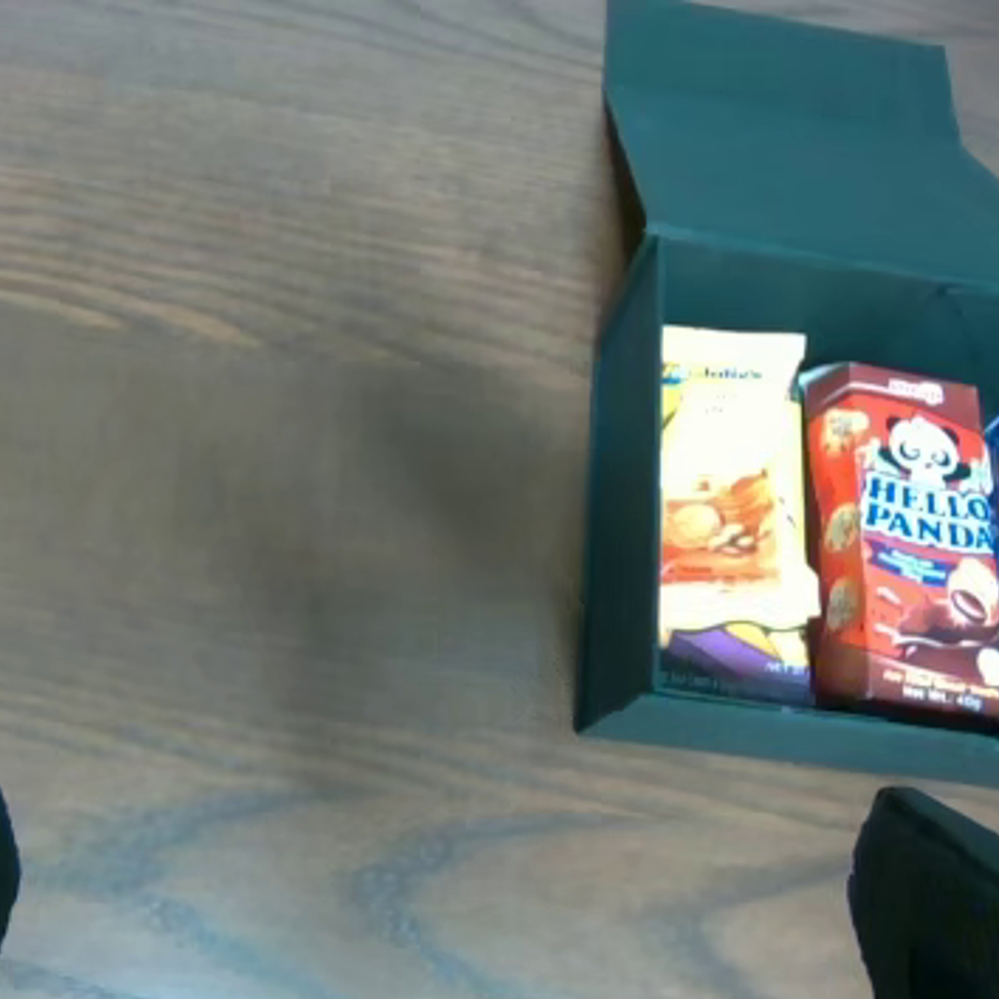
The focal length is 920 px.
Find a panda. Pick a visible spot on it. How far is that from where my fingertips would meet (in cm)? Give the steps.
Where the fingertips would meet: at (419, 834), depth ≈ 9.5 cm
Panda: at (918, 452), depth ≈ 36.1 cm
Ahead = object depth − fingertip depth = 36.1 − 9.5 = 26.6 cm
Right of the fingertips ≈ 19.5 cm
Down from the fingertips ≈ -5.6 cm
Distance = √(ahead² + right² + down²) = √(26.6² + 19.5² + (-5.6)²) = 33.5 cm
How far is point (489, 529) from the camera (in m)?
0.38
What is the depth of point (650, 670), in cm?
28.6
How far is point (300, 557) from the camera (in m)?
0.37
